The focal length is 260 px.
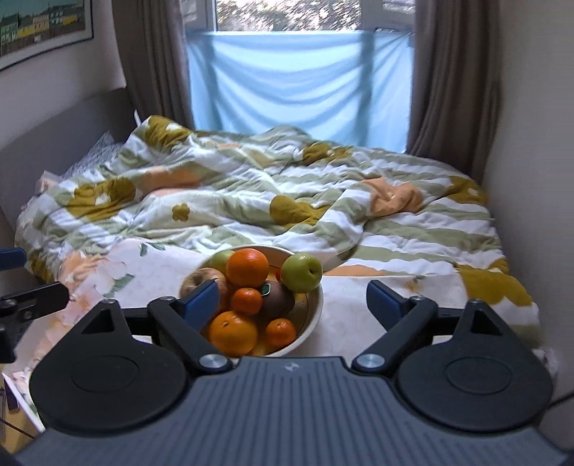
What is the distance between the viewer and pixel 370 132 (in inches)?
55.65

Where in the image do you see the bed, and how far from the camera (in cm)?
(395, 229), 77.5 cm

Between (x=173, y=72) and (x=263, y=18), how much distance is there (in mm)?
596

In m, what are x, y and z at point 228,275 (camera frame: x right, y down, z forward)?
(-0.077, 0.070, 0.326)

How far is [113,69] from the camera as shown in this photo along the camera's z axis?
1.237 m

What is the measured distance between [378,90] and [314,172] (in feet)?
2.199

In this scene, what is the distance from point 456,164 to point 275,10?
1286mm

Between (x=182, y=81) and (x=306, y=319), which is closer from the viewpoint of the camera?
(x=306, y=319)

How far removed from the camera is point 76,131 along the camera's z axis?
103.8 cm

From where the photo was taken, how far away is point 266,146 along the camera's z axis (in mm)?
1184

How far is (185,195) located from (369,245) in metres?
0.613

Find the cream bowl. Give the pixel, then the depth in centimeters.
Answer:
(316, 305), 32.9 centimeters

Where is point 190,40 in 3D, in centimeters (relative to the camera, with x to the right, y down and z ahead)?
(-60.7, -109.6, 127.5)

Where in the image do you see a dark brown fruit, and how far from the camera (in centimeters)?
(278, 299), 32.2 centimeters

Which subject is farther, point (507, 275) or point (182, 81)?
point (182, 81)

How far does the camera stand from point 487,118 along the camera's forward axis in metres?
0.932

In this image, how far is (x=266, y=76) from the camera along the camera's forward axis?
4.463 feet

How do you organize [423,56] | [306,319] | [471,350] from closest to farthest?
[471,350], [306,319], [423,56]

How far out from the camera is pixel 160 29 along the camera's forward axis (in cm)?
107.7

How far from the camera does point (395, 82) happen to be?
47.90 inches
